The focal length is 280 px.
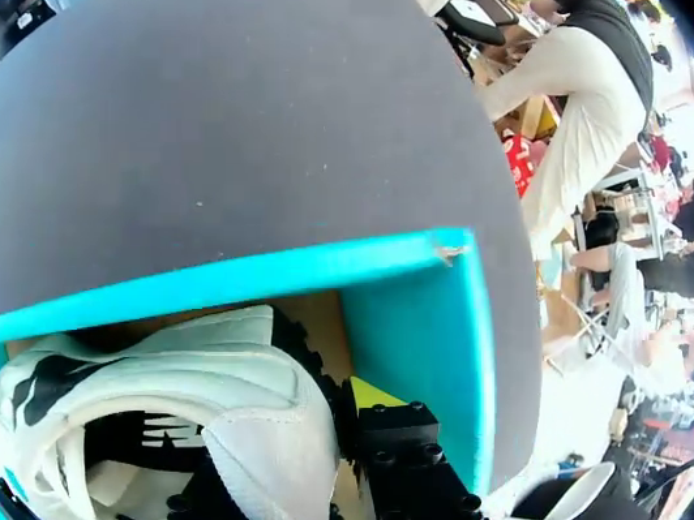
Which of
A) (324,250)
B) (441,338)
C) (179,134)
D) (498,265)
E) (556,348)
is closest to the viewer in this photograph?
(324,250)

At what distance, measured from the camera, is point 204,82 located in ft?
0.62

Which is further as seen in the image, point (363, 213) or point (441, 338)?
point (363, 213)

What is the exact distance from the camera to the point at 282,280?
58 millimetres

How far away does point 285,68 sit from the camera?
0.21 meters

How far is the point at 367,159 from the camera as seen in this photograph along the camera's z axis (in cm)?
22.1

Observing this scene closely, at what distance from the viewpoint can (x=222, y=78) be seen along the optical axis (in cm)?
19.4

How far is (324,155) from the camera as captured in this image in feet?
0.69

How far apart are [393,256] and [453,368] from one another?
1.71 inches

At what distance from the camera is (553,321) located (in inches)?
51.97

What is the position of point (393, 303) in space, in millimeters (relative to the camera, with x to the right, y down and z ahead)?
(20, 18, 114)

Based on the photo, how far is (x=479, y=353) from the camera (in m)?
0.07

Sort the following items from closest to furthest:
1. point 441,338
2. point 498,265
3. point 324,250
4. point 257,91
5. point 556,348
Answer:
point 324,250, point 441,338, point 257,91, point 498,265, point 556,348

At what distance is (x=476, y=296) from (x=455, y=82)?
12.78 inches

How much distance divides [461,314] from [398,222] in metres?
0.16

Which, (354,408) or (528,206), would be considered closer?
(354,408)

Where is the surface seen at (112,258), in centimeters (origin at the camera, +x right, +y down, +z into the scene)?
(-17.9, -0.4, 15.6)

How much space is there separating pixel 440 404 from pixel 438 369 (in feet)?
0.05

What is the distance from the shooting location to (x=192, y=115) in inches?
7.26

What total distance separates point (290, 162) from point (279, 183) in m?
0.02

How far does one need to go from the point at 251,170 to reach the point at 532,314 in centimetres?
32.4

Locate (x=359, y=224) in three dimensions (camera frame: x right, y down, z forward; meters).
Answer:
(0.010, -0.027, 0.213)

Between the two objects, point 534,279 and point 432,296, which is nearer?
point 432,296
